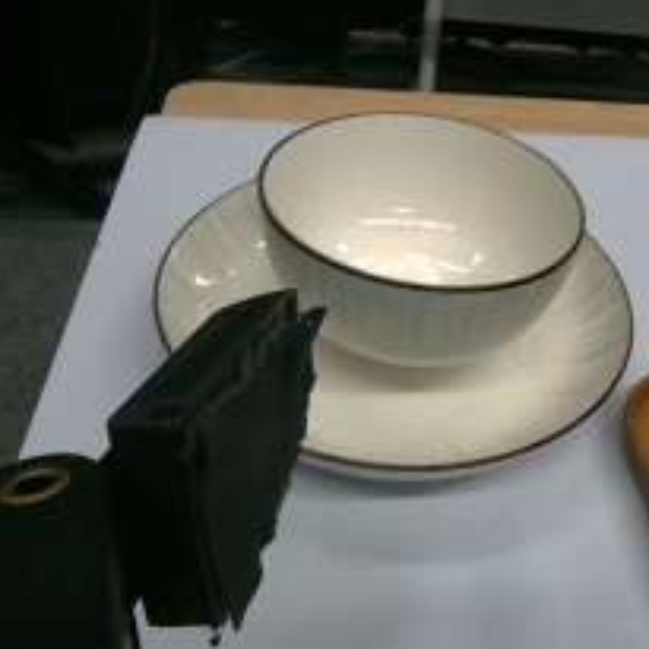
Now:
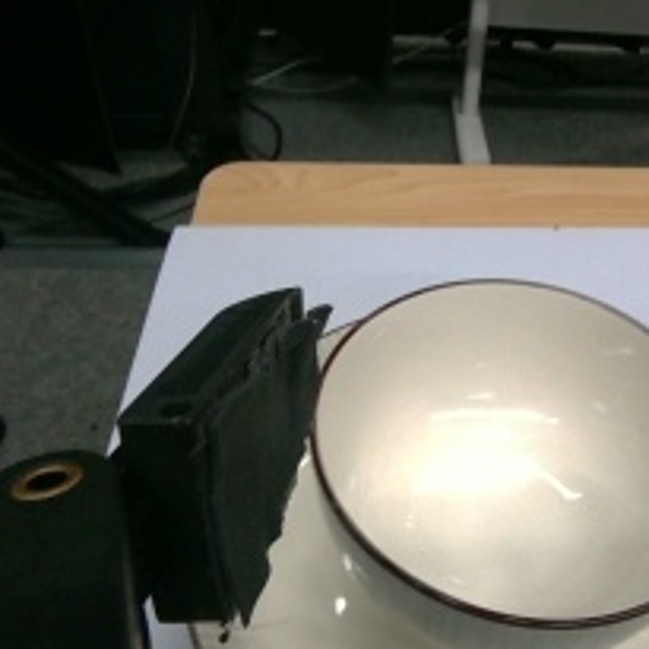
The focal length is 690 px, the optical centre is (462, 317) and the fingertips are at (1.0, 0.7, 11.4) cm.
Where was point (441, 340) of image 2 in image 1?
[369, 161]
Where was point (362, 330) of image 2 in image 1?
[300, 138]
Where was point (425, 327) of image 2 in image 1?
[357, 149]
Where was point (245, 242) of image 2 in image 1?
[204, 130]
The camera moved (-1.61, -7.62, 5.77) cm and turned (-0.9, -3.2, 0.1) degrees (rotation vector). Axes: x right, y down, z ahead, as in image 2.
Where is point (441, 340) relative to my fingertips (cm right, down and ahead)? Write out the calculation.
Match in image 1: (369, 161)
Lens distortion: small
Corrected for the turn = (369, 161) rotated by (0.9, 3.2, -0.1) degrees = (407, 151)
Disparity in y = 151 − 340 = -189 px
Pixels from centre = 151 − 317 = -166 px
Depth = (focal length × move down − pixels from centre × move ahead) / disparity = (690 × (-7.62) − (-166) × 5.77) / (-189) = (-5257.8 − (-957.82)) / (-189) = -4299.98 / (-189) = 22.8 cm
Right of the camera = (x − centre x) × depth / focal length = (441 − 462) × 22.8 / 690 = -0.7 cm
Down from the camera = (y − centre y) × depth / focal length = (340 − 317) × 22.8 / 690 = 0.8 cm
Offset = (right, down, depth) − fingertips = (-0.7, 0.8, 22.8) − (1.0, 0.7, 11.4) = (-1.7, 0.1, 11.4) cm
If I closed now, would that point be between the fingertips? no
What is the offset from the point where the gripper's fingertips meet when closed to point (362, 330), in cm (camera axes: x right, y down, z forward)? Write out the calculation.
Match in image 1: (300, 138)
Lens distortion: small
Corrected for the turn = (300, 138) rotated by (0.9, 3.2, -0.1) degrees = (339, 129)
Disparity in y = 129 − 330 = -201 px
Pixels from centre = 129 − 317 = -188 px
Depth = (focal length × move down − pixels from centre × move ahead) / disparity = (690 × (-7.62) − (-188) × 5.77) / (-201) = (-5257.8 − (-1084.76)) / (-201) = -4173.04 / (-201) = 20.8 cm
Right of the camera = (x − centre x) × depth / focal length = (362 − 462) × 20.8 / 690 = -3.0 cm
Down from the camera = (y − centre y) × depth / focal length = (330 − 317) × 20.8 / 690 = 0.4 cm
Offset = (right, down, depth) − fingertips = (-3.0, 0.4, 20.8) − (1.0, 0.7, 11.4) = (-4.0, -0.3, 9.4) cm
If I closed now, would that point be between the fingertips? no
